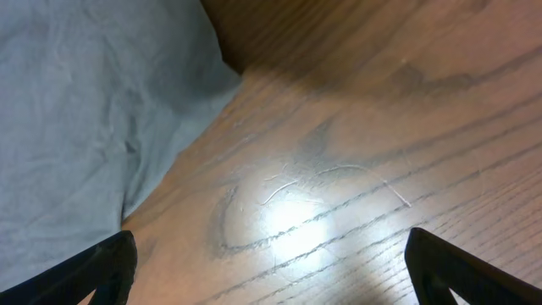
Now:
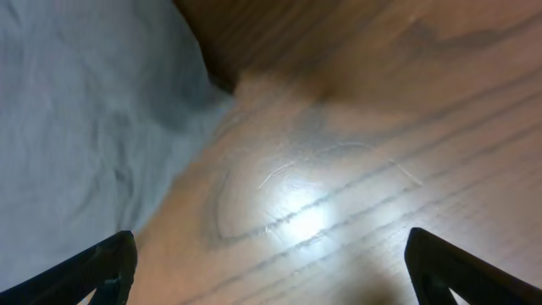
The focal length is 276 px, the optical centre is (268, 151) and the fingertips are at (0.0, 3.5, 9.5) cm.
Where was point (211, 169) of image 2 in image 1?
[220, 184]
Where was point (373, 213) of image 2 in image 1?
[367, 230]
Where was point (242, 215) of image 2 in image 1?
[247, 226]
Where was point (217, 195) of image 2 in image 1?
[224, 207]
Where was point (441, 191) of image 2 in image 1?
[429, 212]
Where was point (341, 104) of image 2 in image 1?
[342, 131]
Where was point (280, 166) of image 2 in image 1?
[285, 183]
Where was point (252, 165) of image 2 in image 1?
[259, 181]
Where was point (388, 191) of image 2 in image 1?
[381, 209]
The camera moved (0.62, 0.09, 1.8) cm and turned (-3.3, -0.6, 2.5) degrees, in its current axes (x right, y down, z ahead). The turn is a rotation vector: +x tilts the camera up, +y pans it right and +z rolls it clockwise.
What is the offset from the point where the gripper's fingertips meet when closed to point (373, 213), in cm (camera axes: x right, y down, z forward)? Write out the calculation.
In image 1: (367, 230)
Lens distortion: small
Without the rotation = (367, 230) rotated by (3.3, 0.6, -2.5) degrees = (372, 209)
Shift in y = 209 − 213 = -4 px, too small to triangulate
Depth by eye ≈ 16.8 cm
Right of the camera = (x − centre x) × depth / focal length = (373 − 268) × 16.8 / 276 = 6.4 cm
Down from the camera = (y − centre y) × depth / focal length = (213 − 151) × 16.8 / 276 = 3.8 cm
From the fingertips = (right, down, depth) − fingertips = (6.4, 3.8, 16.8) − (0.0, 3.5, 9.5) = (6.4, 0.3, 7.3) cm
Would the fingertips close on that exact spot? no
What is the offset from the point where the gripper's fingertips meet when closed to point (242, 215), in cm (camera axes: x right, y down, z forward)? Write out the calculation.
In image 1: (247, 226)
Lens distortion: small
Without the rotation = (247, 226) rotated by (3.3, 0.6, -2.5) degrees = (253, 210)
Shift in x = 253 − 242 = 11 px
Pixels from centre = 253 − 268 = -15 px
Depth = (focal length × move right − pixels from centre × move ahead) / shift = (276 × 0.62 − (-15) × 1.8) / 11 = (171.12 − (-27)) / 11 = 198.12 / 11 = 18.0 cm
Right of the camera = (x − centre x) × depth / focal length = (242 − 268) × 18.0 / 276 = -1.7 cm
Down from the camera = (y − centre y) × depth / focal length = (215 − 151) × 18.0 / 276 = 4.2 cm
From the fingertips = (right, down, depth) − fingertips = (-1.7, 4.2, 18.0) − (0.0, 3.5, 9.5) = (-1.7, 0.7, 8.5) cm
Would the fingertips close on that exact spot? no
